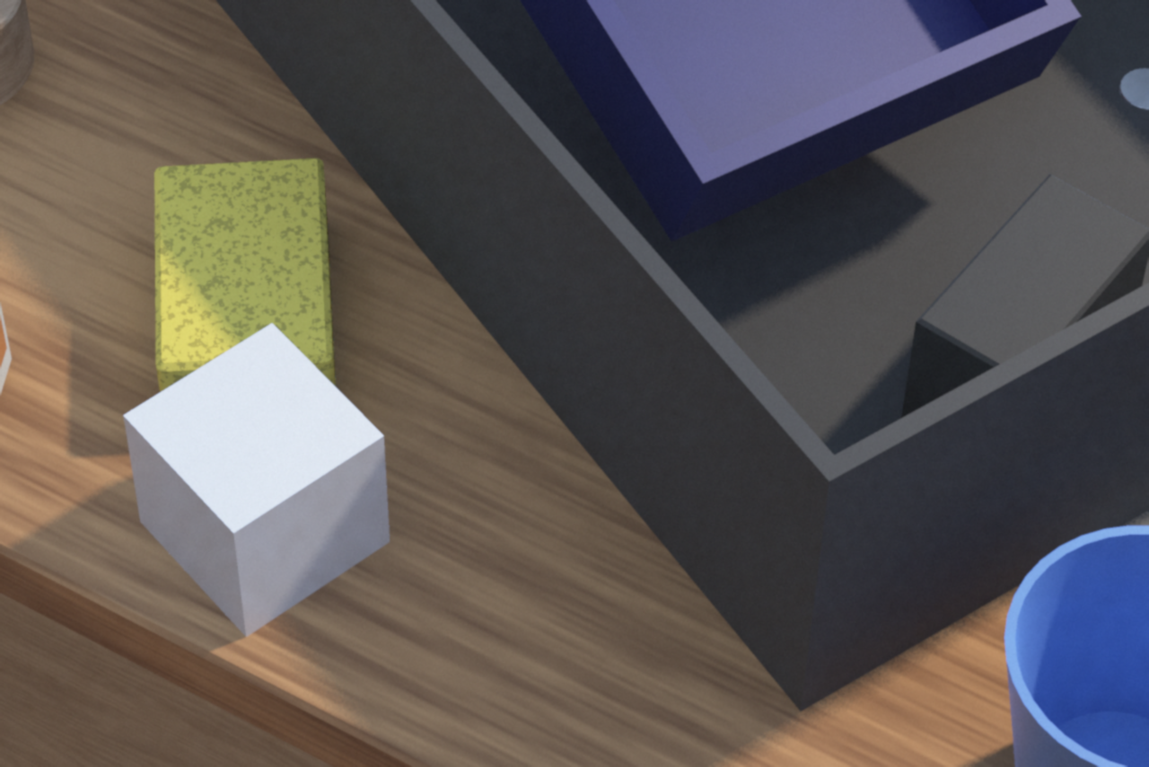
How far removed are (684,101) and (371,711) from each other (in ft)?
0.717

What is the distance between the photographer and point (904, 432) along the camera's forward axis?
93.0cm

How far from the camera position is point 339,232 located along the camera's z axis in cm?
112.8

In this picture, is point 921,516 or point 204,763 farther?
point 204,763

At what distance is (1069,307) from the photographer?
40.51 inches

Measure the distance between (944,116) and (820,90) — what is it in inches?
1.66

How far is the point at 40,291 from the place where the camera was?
1.111 m

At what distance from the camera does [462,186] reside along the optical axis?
1.062 m

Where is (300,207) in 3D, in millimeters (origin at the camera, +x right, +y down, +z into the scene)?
(-90, -57, 1091)

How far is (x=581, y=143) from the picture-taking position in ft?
3.770

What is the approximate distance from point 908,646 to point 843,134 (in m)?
0.160

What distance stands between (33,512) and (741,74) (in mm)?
266

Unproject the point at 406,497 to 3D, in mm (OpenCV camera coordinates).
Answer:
(-54, 36, 1062)

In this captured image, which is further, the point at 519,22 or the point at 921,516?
the point at 519,22

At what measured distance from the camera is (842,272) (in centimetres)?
111.6

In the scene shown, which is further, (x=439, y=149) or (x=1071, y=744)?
(x=439, y=149)

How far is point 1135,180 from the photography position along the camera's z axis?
3.747ft
